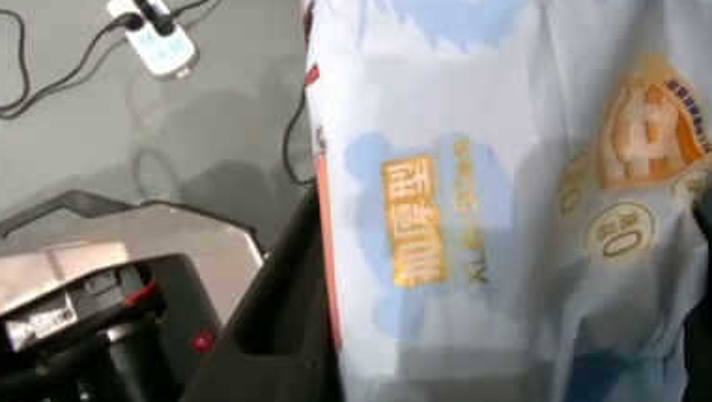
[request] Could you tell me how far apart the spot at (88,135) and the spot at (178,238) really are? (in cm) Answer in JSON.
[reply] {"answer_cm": 48.2}
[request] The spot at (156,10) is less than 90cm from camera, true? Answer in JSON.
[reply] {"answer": false}
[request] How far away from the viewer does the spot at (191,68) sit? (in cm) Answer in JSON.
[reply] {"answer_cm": 127.1}
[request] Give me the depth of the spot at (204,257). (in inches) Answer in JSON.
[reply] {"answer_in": 35.5}
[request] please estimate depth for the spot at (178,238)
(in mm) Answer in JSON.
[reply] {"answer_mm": 913}
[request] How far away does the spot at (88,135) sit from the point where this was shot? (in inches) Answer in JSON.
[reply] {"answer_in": 50.0}
